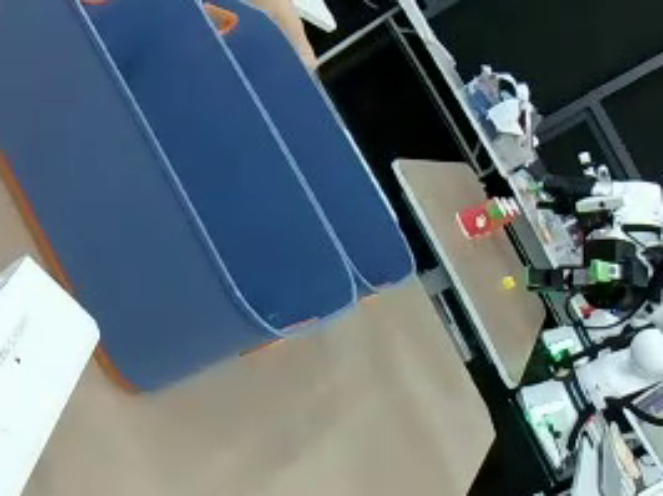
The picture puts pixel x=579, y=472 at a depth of 2.26 metres.
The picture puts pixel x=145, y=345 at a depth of 0.47 metres.
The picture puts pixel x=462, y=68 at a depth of 5.21 metres.
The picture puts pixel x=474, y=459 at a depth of 1.03 metres.
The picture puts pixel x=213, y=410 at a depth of 0.56 metres.
